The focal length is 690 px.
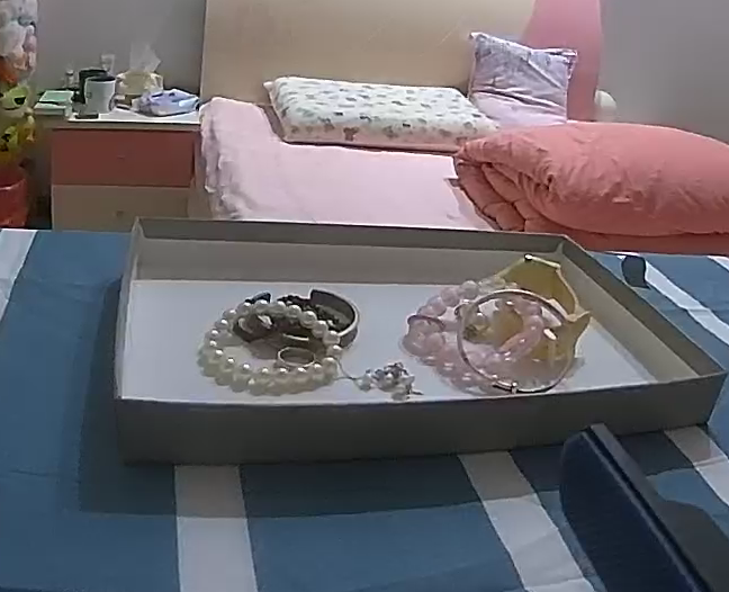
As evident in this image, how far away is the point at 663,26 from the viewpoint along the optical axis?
8.508 ft

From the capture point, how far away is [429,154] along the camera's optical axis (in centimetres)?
198.0

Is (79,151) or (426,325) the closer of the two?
(426,325)

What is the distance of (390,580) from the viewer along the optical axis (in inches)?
9.82

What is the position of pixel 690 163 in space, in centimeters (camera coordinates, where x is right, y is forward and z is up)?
(74.0, 141.4, 28.1)

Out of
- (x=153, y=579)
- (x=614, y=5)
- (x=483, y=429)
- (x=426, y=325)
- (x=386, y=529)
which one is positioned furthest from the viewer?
(x=614, y=5)

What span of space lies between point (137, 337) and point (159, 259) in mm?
88

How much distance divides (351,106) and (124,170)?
0.706m

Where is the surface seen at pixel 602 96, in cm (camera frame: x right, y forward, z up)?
(96.2, 255.7, 77.0)

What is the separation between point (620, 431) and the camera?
0.349 meters

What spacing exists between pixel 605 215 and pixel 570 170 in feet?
0.374

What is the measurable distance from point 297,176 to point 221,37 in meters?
0.788

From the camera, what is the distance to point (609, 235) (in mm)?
1360

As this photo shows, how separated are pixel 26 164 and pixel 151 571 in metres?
2.064

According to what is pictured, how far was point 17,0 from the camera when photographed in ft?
5.784

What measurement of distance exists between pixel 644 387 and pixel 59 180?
76.34 inches

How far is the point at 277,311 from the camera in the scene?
1.280 ft

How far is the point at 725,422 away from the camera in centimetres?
37.7

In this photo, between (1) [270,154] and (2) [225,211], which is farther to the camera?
(1) [270,154]

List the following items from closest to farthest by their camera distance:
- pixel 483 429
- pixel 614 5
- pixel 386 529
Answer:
1. pixel 386 529
2. pixel 483 429
3. pixel 614 5

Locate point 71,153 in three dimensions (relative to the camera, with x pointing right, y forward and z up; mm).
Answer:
(-865, 1889, 419)

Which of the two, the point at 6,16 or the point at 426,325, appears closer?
the point at 426,325

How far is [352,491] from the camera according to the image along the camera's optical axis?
0.956 ft
